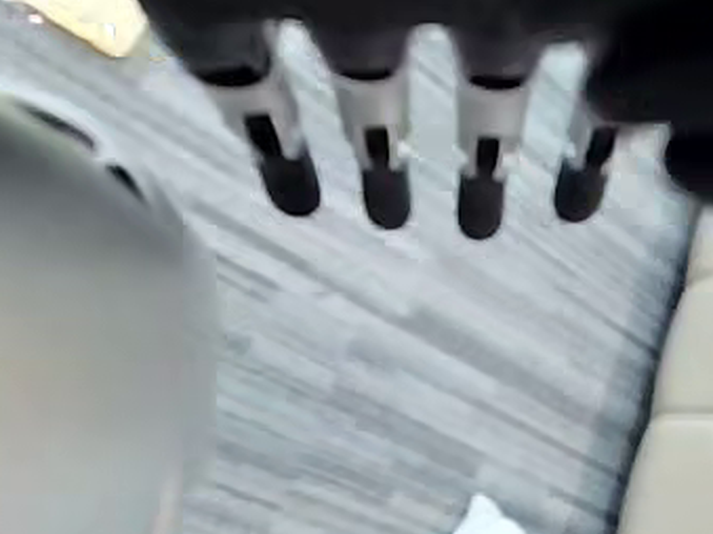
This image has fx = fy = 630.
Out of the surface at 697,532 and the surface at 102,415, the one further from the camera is the surface at 697,532.
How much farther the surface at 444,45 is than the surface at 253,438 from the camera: 158 mm.
